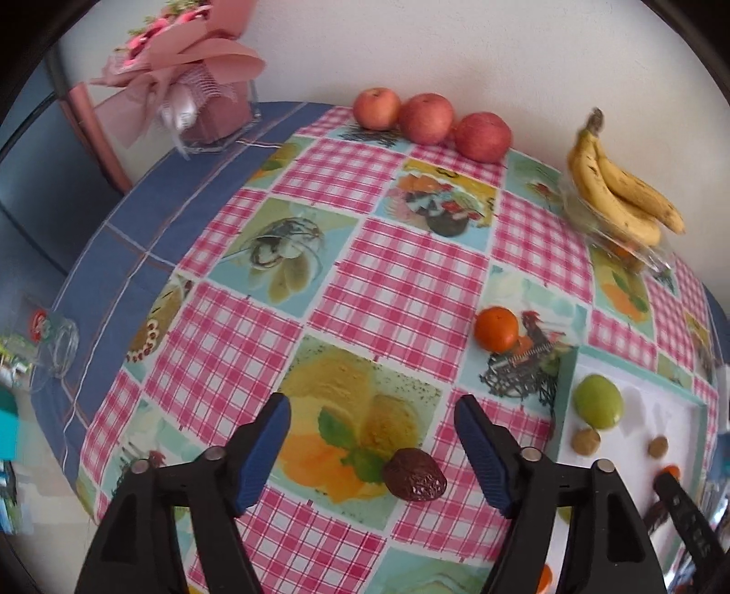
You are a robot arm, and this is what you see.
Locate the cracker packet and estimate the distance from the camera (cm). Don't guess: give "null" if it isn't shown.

null

The dark wrinkly fruit or the point at (205, 186), which one's closer? Don't guess: give "null" if it isn't shown.

dark wrinkly fruit

